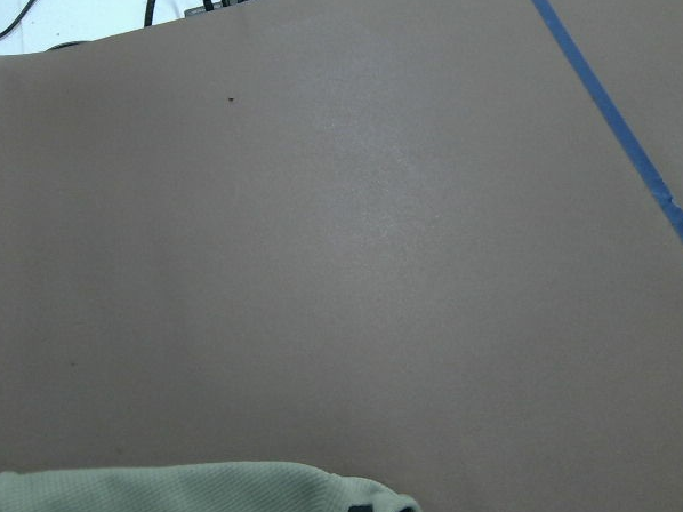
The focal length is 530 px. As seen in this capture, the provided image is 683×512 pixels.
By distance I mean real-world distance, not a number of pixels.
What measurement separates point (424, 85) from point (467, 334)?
16.0 centimetres

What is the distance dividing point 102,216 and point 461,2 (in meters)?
0.271

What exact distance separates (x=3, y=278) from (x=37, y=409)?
77mm

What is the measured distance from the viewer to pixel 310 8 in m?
0.359

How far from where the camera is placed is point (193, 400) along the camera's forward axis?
25.6 centimetres

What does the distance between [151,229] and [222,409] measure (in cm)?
10.9

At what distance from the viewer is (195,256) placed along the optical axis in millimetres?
286

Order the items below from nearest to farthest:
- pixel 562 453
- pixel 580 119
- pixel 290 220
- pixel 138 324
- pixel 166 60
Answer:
1. pixel 562 453
2. pixel 138 324
3. pixel 290 220
4. pixel 580 119
5. pixel 166 60

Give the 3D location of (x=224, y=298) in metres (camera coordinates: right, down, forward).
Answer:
(-0.061, 0.022, 0.276)

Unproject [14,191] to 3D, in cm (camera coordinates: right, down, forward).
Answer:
(-19.1, -3.8, 30.5)

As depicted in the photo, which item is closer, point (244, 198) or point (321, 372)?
point (321, 372)

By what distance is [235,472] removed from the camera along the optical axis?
24.1cm

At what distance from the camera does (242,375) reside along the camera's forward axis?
0.853 feet

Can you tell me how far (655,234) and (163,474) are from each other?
0.278 meters

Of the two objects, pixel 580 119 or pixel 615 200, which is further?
pixel 580 119

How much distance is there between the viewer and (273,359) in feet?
0.864

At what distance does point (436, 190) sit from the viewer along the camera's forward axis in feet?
0.986

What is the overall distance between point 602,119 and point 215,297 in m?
0.249

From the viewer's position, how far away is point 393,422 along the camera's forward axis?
0.821 feet

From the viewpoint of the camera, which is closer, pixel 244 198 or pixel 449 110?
pixel 244 198

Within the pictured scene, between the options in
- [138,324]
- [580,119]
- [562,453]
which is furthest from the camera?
[580,119]

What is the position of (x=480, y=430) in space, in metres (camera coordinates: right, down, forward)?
(0.065, 0.081, 0.248)

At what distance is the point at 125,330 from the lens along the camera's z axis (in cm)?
27.0
